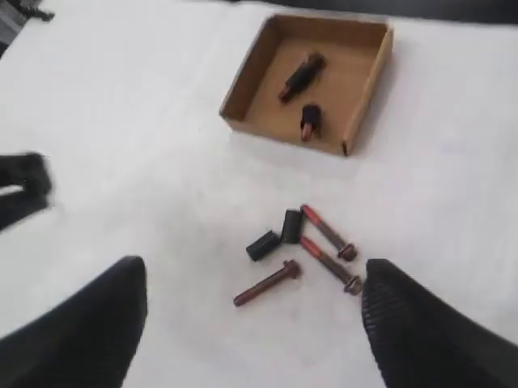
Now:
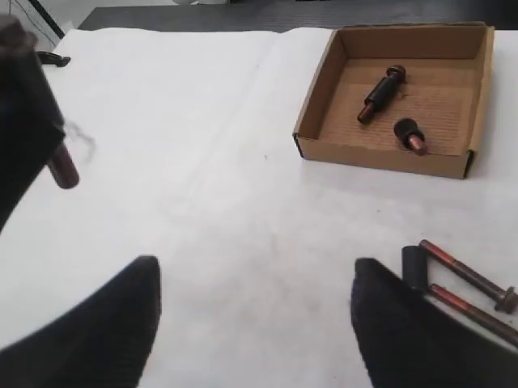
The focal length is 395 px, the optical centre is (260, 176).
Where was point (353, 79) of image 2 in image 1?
[284, 59]
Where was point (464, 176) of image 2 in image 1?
[346, 155]
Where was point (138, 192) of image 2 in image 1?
[106, 149]
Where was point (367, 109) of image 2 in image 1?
[286, 91]
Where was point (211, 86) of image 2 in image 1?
[170, 54]
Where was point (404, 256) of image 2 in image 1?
[286, 215]
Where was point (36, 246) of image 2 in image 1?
hidden
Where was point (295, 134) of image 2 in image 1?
[220, 113]
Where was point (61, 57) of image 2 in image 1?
[46, 13]
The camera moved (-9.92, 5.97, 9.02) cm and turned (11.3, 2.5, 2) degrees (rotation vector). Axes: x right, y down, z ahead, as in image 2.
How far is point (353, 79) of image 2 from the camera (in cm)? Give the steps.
Match in image 1: (284, 59)
Lens distortion: small
Without the rotation = (284, 59) rotated by (-11.3, -2.5, -2) degrees = (264, 140)
Parallax in x = 264 - 353 = -89 px
Pixels from centre = 264 - 260 = 4 px
Depth = (focal length * move right - pixels from centre * move ahead) / parallax = (395 * (-9.92) - 4 * 9.02) / (-89) = (-3918.4 - 36.08) / (-89) = -3954.48 / (-89) = 44.4 cm
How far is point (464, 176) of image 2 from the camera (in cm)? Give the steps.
Match in image 1: (346, 155)
Lens distortion: small
Without the rotation = (346, 155) rotated by (-11.3, -2.5, -2) degrees = (329, 230)
Parallax in x = 329 - 464 = -135 px
Pixels from centre = 329 - 260 = 69 px
Depth = (focal length * move right - pixels from centre * move ahead) / parallax = (395 * (-9.92) - 69 * 9.02) / (-135) = (-3918.4 - 622.38) / (-135) = -4540.78 / (-135) = 33.6 cm
